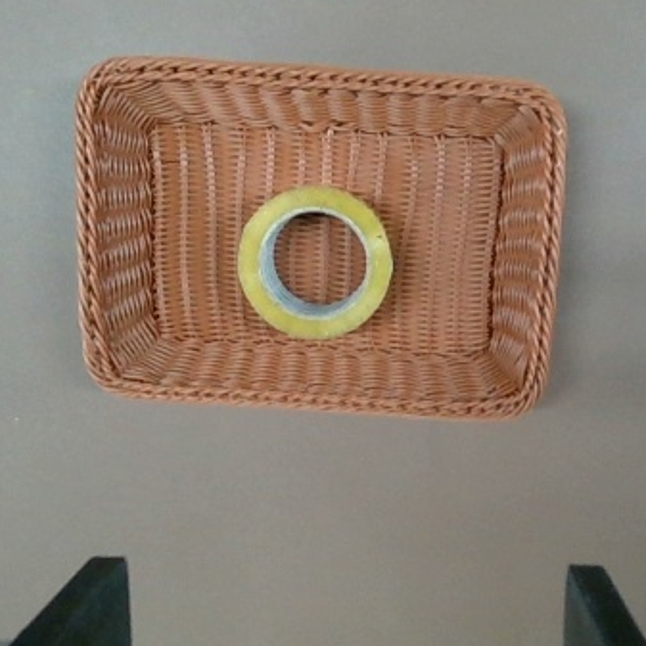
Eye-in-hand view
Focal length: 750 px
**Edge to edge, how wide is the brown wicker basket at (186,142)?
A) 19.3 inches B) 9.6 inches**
B) 9.6 inches

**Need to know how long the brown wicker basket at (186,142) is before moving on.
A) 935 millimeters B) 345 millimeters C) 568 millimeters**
B) 345 millimeters

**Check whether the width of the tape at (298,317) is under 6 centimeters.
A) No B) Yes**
A) No

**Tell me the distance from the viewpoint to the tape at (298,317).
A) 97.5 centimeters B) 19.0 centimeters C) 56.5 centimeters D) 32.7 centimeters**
C) 56.5 centimeters

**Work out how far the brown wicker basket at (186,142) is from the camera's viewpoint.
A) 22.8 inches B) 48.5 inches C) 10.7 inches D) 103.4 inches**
A) 22.8 inches

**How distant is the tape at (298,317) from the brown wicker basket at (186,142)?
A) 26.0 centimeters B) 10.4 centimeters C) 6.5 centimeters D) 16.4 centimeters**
D) 16.4 centimeters

